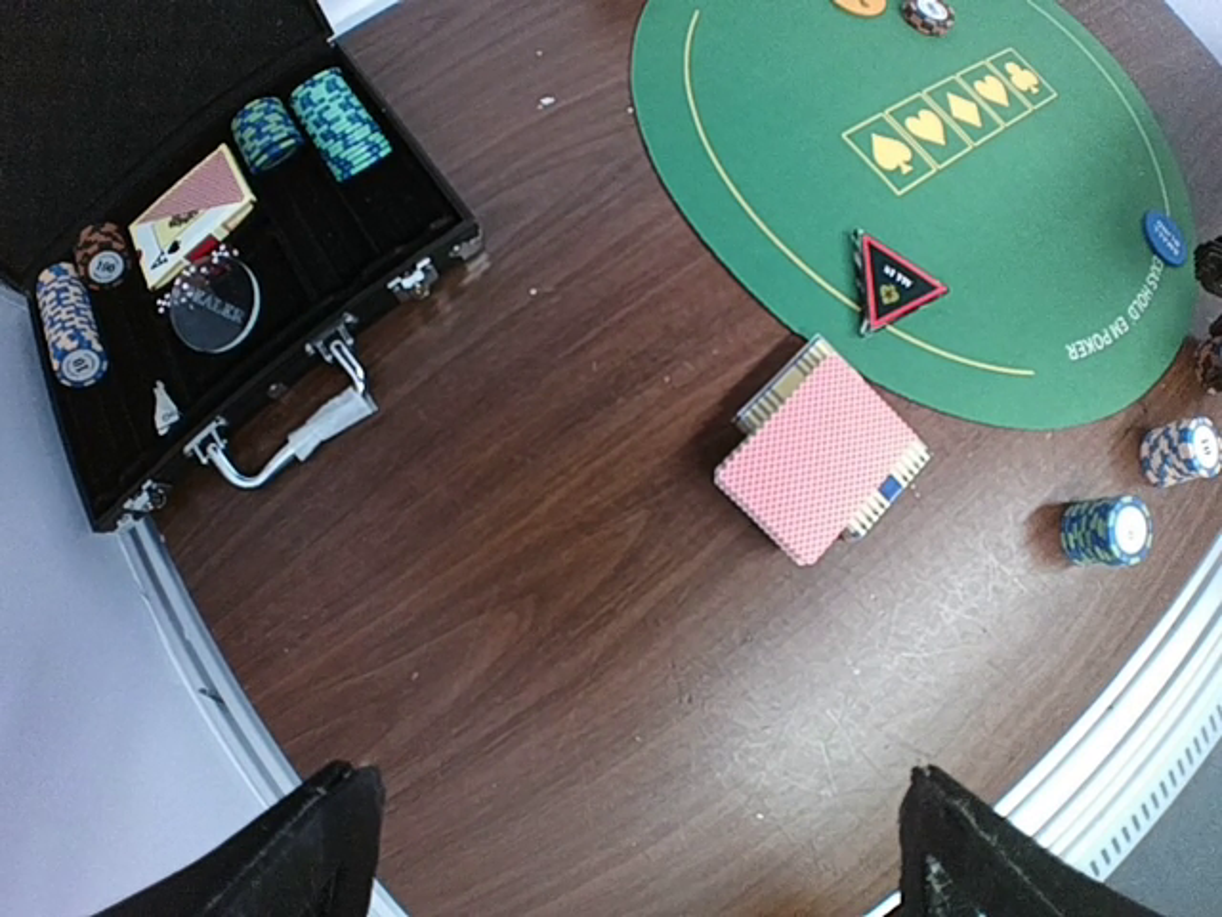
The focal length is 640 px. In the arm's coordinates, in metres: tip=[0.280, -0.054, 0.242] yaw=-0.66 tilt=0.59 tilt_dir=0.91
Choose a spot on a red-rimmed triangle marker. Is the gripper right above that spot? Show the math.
Red-rimmed triangle marker: pixel (898, 287)
Spot straight below the gripper: (634, 654)
Offset right in the picture ≈ 0.153 m
Offset up in the picture ≈ 0.204 m
Picture right, in the arm's axes = (cos(yaw), sin(yaw)) = (cos(-0.66), sin(-0.66)) = (0.790, -0.613)
Picture up, in the arm's axes = (-sin(yaw), cos(yaw)) = (0.613, 0.790)
Move = offset right × picture right + offset up × picture up = 0.153 × (0.790, -0.613) + 0.204 × (0.613, 0.790) = (0.246, 0.067) m
Target = tip + move = (0.280, -0.054) + (0.246, 0.067) = (0.526, 0.013) m
Distance to move = √(0.246² + 0.067²) = 0.255 m
Lined up (within 0.02 m)? 0.255 ≥ 0.02, so no
